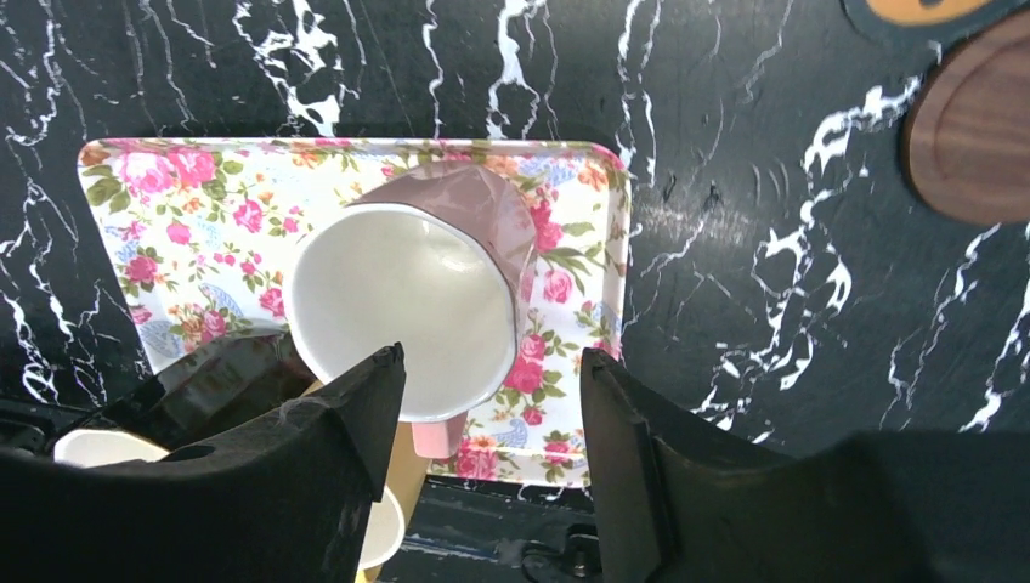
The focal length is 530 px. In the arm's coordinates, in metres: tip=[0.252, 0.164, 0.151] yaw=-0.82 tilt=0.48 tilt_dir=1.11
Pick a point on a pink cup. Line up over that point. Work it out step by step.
Pink cup: at (413, 273)
Where the gripper would land: (504, 320)
Offset right in the picture: about -0.053 m
Offset up in the picture: about -0.011 m (measured parallel to the ground, though from here the point appears above the landing spot)
Picture right, in the arm's axes = (cos(yaw), sin(yaw)) = (cos(-0.82), sin(-0.82)) = (0.682, -0.731)
Picture up, in the arm's axes = (-sin(yaw), cos(yaw)) = (0.731, 0.682)
Move = offset right * picture right + offset up * picture up = -0.053 * (0.682, -0.731) + (-0.011) * (0.731, 0.682) = (-0.044, 0.031) m
Goal = tip + move = (0.252, 0.164) + (-0.044, 0.031) = (0.208, 0.195) m
Distance to move = sqrt((-0.044)^2 + 0.031^2) = 0.054 m
Lined up to begin with (within 0.02 m)? 0.054 >= 0.02, so no
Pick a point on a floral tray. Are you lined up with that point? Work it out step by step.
Floral tray: at (205, 205)
Where the gripper would land: (504, 320)
Offset right in the picture: about -0.193 m
Offset up in the picture: about 0.002 m
Picture right, in the arm's axes = (cos(yaw), sin(yaw)) = (cos(-0.82), sin(-0.82)) = (0.682, -0.731)
Picture up, in the arm's axes = (-sin(yaw), cos(yaw)) = (0.731, 0.682)
Move = offset right * picture right + offset up * picture up = -0.193 * (0.682, -0.731) + 0.002 * (0.731, 0.682) = (-0.130, 0.142) m
Goal = tip + move = (0.252, 0.164) + (-0.130, 0.142) = (0.122, 0.306) m
Distance to move = sqrt((-0.130)^2 + 0.142^2) = 0.193 m
Lined up (within 0.02 m)? 0.193 >= 0.02, so no
